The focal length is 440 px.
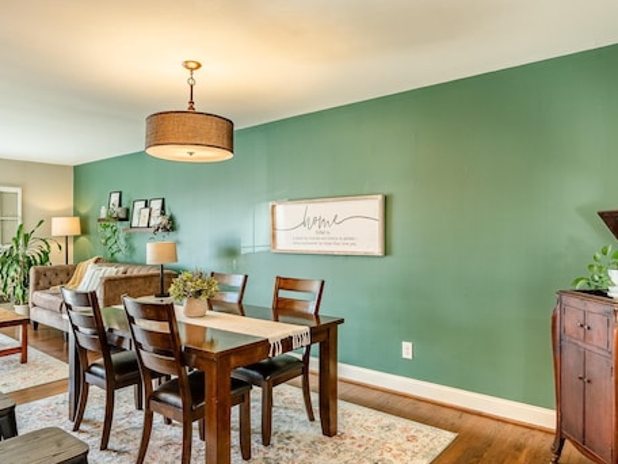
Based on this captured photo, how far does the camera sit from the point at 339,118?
3857mm

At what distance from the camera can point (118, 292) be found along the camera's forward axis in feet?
15.3

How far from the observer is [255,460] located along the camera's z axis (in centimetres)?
242

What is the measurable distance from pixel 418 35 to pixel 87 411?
3.25 m

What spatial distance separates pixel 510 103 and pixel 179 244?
3.84 m

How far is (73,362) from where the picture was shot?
9.53 ft

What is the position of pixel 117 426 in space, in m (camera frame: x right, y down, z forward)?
(-1.23, 1.25, 2.84)

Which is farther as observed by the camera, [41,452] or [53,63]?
[53,63]

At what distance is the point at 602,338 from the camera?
2.05 meters

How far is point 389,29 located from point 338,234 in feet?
5.89

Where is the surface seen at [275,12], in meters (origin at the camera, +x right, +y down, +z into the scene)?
(-0.17, -1.09, 2.23)

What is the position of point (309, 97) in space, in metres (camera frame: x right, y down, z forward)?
(0.01, -1.09, 3.60)

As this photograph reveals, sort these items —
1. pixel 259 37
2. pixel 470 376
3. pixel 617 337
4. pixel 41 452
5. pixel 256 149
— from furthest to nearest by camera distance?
pixel 256 149 → pixel 470 376 → pixel 259 37 → pixel 617 337 → pixel 41 452

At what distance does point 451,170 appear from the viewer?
3240mm

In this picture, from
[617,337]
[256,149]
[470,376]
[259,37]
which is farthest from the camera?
[256,149]

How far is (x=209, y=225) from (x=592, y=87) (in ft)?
12.1

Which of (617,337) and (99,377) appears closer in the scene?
(617,337)

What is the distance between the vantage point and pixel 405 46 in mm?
2650

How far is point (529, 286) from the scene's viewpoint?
288cm

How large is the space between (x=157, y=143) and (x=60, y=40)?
2.69ft

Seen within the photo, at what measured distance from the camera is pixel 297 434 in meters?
2.73

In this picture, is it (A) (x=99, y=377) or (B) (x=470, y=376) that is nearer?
(A) (x=99, y=377)

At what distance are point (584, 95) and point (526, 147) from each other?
425 millimetres
